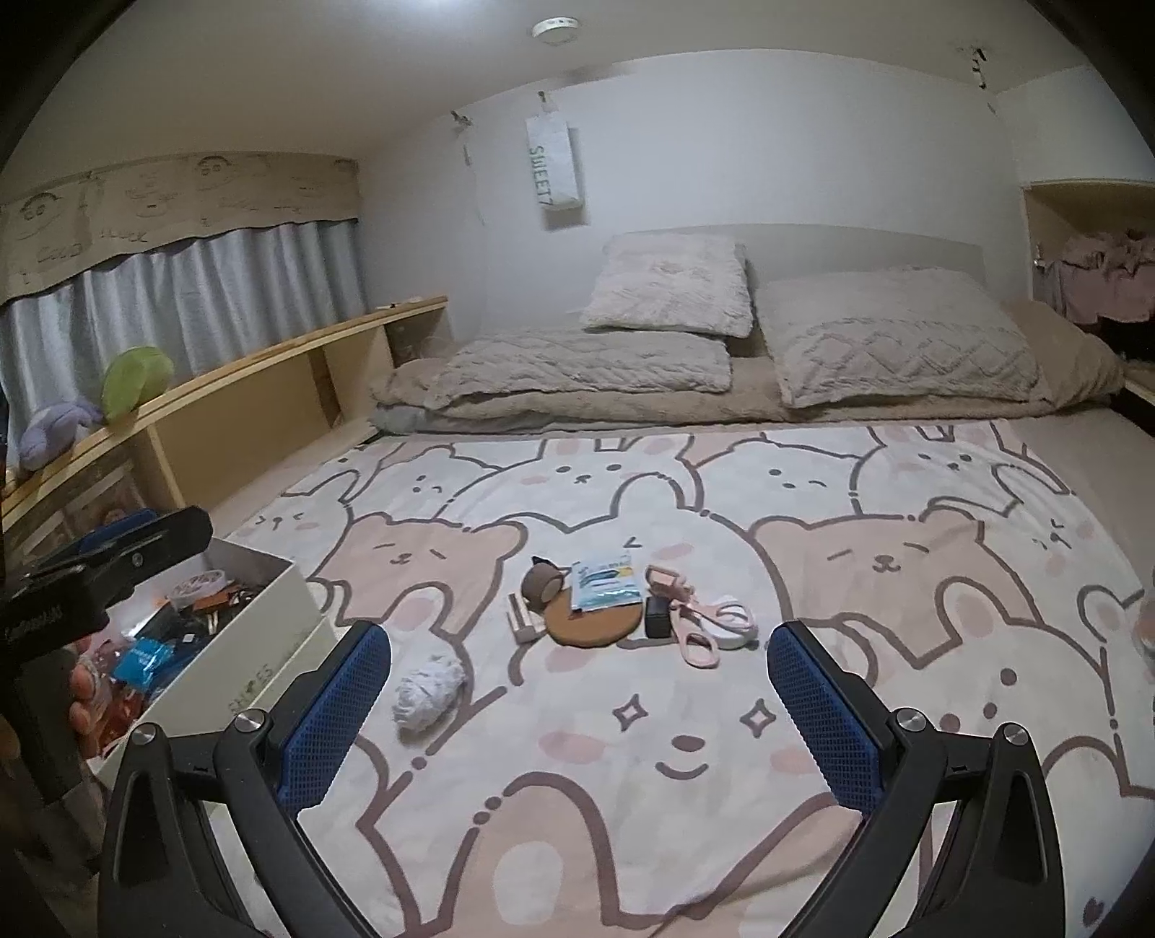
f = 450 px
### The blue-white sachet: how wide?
7.0 centimeters.

